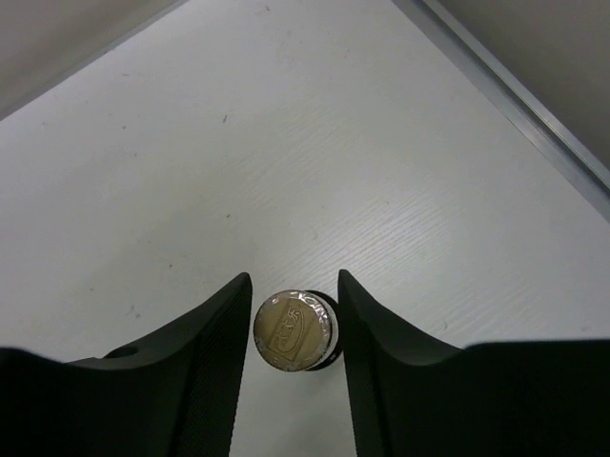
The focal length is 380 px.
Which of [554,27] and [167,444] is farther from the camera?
[554,27]

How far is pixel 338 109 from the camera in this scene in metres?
0.321

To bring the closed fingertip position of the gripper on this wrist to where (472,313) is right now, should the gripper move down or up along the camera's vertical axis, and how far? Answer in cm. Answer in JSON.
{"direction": "down", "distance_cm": 3.9}

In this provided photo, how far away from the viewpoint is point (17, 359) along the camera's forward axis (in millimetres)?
34

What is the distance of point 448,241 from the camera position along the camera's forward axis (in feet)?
0.924

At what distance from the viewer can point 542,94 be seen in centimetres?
31.2

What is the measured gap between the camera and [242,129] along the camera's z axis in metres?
0.327

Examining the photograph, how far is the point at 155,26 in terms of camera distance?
0.369 metres

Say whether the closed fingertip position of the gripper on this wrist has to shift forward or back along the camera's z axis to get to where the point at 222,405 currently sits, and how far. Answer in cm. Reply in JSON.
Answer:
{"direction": "back", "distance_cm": 5.5}

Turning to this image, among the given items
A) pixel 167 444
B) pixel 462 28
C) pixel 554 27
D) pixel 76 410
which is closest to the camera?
pixel 76 410

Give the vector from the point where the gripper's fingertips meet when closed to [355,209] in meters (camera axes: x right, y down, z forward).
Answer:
(0.044, -0.036, 0.147)

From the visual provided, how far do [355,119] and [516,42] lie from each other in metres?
0.158

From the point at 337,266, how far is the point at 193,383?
8.63 inches

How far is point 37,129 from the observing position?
1.162 feet

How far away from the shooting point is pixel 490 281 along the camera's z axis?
27.1cm

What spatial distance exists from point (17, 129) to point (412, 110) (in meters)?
0.370

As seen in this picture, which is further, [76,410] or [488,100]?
[488,100]

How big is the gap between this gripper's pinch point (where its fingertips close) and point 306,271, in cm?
14.0

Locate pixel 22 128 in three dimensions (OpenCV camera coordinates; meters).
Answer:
(-0.274, -0.100, 0.357)

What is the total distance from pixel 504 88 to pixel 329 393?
28.6 cm

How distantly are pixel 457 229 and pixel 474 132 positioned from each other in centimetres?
8.4

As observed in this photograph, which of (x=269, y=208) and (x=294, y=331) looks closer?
(x=294, y=331)

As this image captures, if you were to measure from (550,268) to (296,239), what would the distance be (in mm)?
187

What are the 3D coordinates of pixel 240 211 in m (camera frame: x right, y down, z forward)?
(-0.054, -0.016, 0.308)

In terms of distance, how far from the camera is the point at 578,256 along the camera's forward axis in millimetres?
268

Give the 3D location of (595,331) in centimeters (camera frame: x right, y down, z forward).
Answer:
(19.8, 6.9, 25.4)

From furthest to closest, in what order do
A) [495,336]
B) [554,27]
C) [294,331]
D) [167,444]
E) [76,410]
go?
1. [554,27]
2. [495,336]
3. [294,331]
4. [167,444]
5. [76,410]
